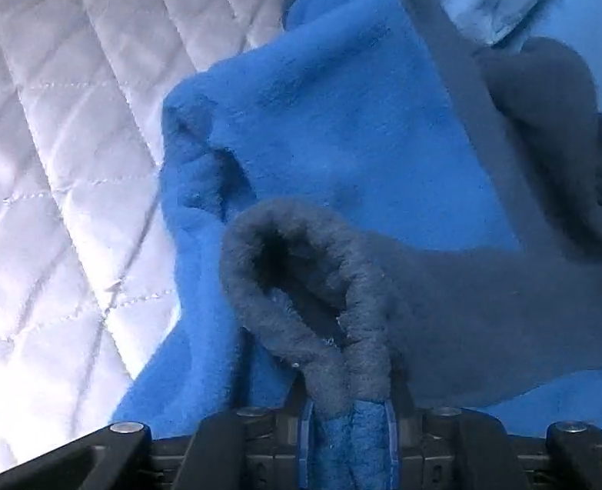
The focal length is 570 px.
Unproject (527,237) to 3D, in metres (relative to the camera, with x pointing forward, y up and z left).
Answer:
(0.300, 0.005, -0.125)

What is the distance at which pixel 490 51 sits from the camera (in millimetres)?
362

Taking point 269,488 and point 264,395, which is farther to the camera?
point 264,395

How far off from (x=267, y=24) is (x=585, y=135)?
0.703ft

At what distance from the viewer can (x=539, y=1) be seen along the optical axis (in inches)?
15.46

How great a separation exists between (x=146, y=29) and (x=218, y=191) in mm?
100

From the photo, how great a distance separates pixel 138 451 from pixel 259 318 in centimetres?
4.5

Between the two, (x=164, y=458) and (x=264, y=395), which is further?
(x=264, y=395)

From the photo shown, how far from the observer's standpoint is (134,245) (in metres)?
0.185

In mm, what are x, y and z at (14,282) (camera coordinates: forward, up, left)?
(152, -10, 84)

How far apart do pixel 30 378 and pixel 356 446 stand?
0.300ft

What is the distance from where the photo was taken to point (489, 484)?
7.3cm

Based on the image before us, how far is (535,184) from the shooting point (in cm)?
35.7

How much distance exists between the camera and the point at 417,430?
0.101 m

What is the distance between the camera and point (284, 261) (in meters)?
0.138

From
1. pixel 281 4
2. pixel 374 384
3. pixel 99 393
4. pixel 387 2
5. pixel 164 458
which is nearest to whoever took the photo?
pixel 164 458

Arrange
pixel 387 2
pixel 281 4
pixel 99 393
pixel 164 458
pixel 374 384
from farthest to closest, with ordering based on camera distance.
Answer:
pixel 281 4
pixel 387 2
pixel 99 393
pixel 374 384
pixel 164 458

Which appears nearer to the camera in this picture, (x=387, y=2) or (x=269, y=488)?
(x=269, y=488)

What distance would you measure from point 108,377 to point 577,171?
320 mm

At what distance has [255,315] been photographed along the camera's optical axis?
0.414 feet

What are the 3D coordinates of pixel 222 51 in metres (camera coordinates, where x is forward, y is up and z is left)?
(0.262, 0.092, 0.038)

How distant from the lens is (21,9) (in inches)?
7.59

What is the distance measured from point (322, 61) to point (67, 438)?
15.9cm
